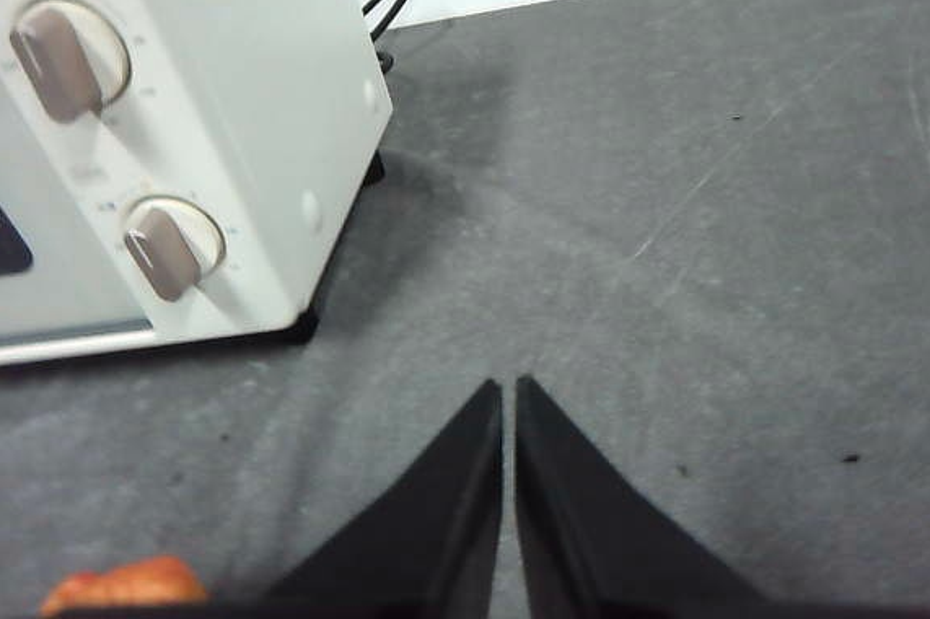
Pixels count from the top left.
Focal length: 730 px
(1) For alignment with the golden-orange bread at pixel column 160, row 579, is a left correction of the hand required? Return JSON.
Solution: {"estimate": true}
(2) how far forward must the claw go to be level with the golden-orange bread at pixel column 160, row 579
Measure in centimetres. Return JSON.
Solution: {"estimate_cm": 5.5}
